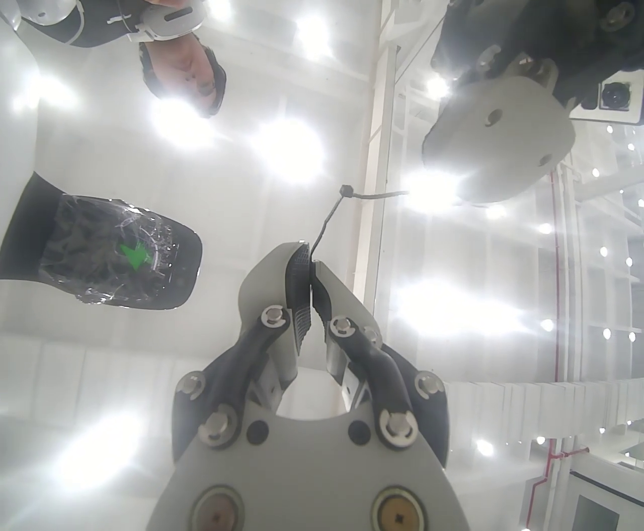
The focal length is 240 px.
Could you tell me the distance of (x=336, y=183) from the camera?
2948 millimetres

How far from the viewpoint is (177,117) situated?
7.740ft

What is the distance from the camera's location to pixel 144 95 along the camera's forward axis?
7.781 feet

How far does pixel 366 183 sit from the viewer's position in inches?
112.56
